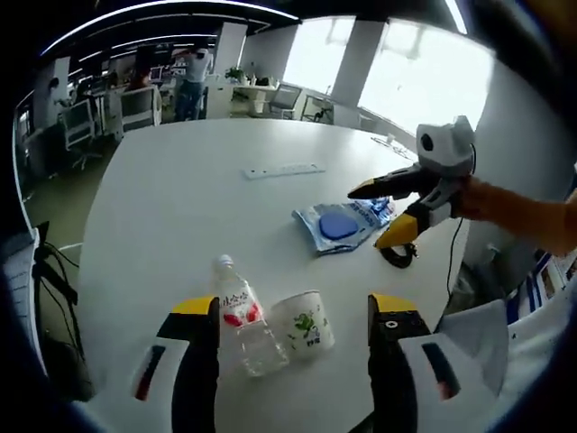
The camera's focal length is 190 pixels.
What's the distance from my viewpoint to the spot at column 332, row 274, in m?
0.339 m
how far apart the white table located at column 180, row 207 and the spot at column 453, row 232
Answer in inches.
39.2 in
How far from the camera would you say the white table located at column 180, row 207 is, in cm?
36.3 cm
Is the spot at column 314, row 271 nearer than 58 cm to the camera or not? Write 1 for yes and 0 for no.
1
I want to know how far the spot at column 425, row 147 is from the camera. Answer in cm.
19.1 cm
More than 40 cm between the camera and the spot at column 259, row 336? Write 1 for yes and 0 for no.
0
